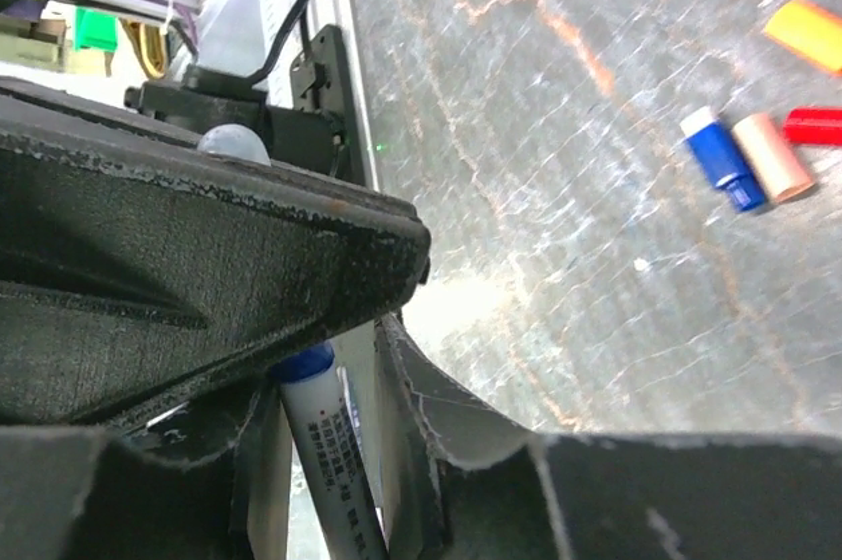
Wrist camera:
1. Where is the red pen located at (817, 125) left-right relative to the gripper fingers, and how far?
158 mm right
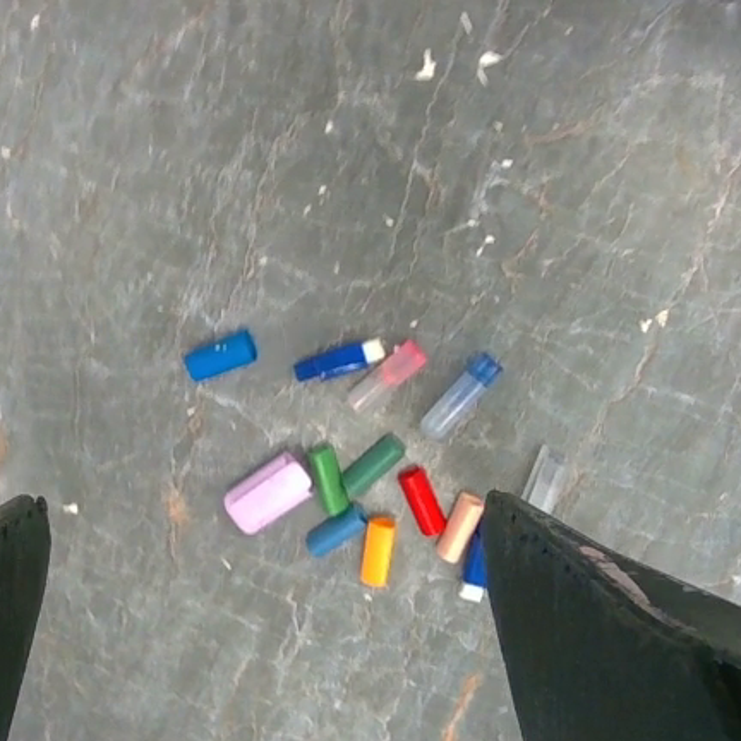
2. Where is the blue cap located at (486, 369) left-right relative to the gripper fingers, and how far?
94 mm right
